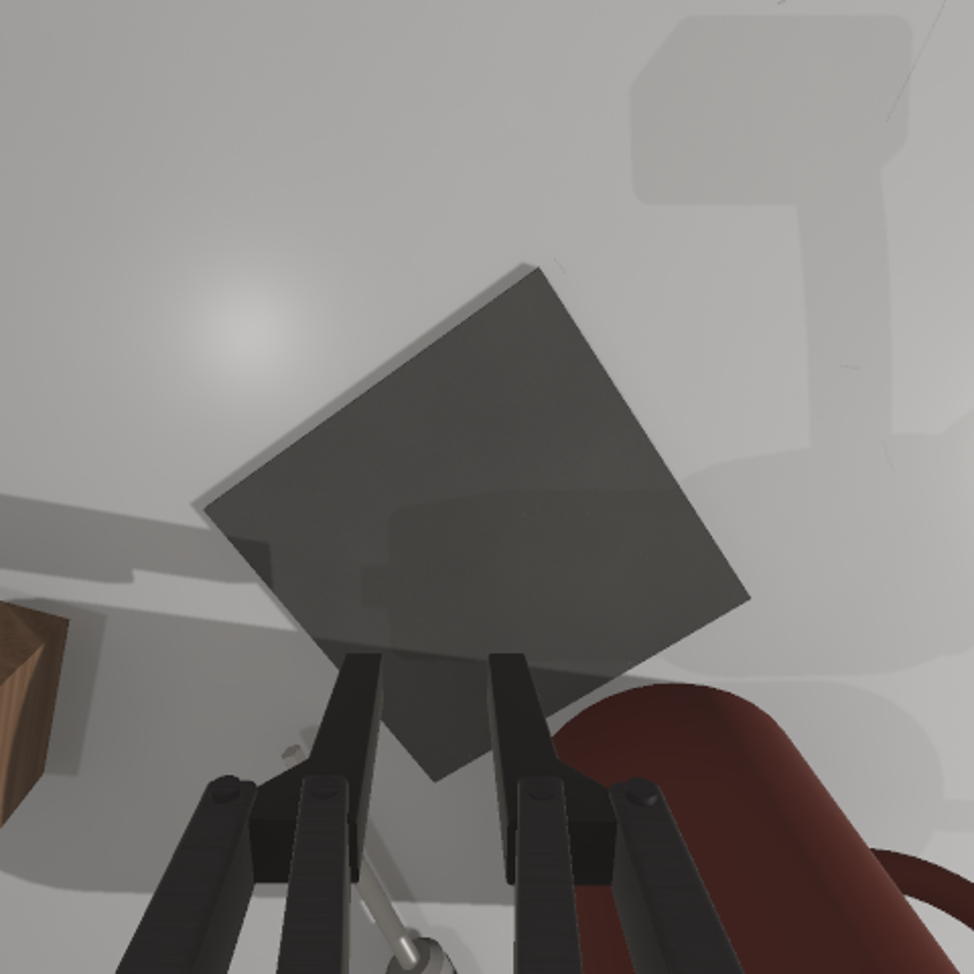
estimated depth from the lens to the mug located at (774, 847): 6 inches
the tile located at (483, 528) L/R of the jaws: right
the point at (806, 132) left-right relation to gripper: right
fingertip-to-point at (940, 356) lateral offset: right: 5 inches
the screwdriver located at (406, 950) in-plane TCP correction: left: 0 inches; down: 4 inches
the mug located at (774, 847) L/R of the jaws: right
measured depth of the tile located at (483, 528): 7 inches
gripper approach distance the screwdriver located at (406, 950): 1 inch
